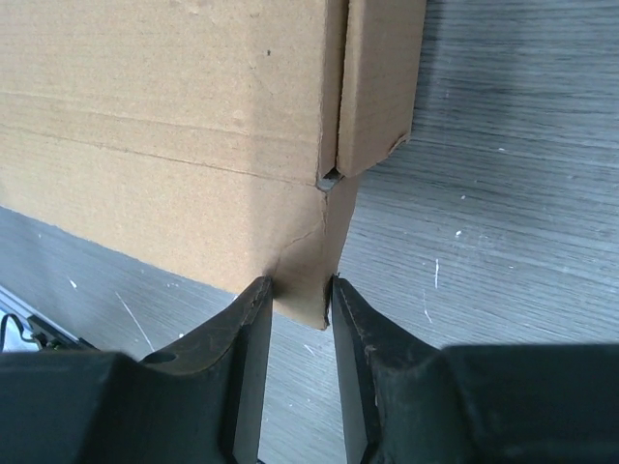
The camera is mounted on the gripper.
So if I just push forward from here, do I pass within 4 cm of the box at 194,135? no
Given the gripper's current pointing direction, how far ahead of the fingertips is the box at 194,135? roughly 31 mm
